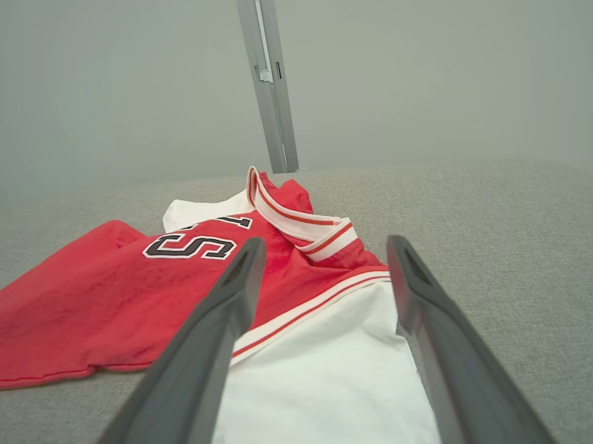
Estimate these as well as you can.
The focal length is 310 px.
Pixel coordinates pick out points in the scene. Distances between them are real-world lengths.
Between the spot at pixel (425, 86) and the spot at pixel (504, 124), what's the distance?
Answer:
0.208m
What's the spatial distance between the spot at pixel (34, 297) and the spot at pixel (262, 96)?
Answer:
0.575m
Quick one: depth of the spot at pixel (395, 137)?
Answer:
0.706m
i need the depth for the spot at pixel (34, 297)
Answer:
0.244m
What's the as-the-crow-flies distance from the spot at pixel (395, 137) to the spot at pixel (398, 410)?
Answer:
0.643m
